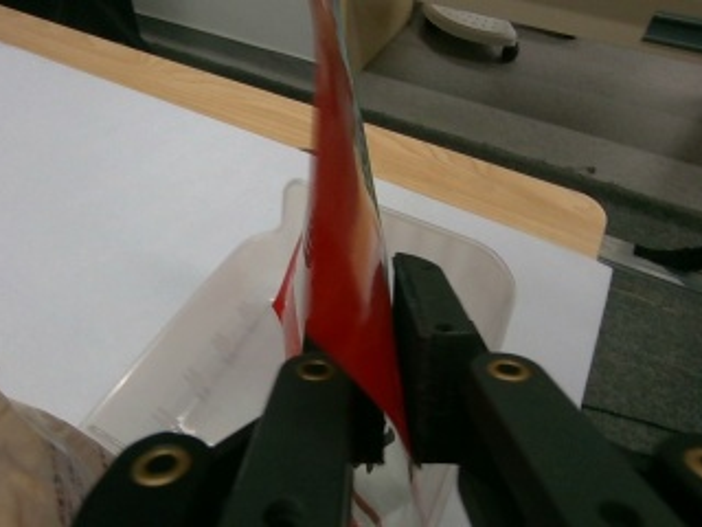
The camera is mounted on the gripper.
- Distance of the point at (77, 130) from the lens?
- 1.4 feet
- Not the pixel distance, the real one: how far is the point at (77, 130) from the point at (549, 339)?
- 1.4 feet
- Depth check: which is nearer the camera, the point at (700, 148) or the point at (549, 339)?
- The point at (549, 339)
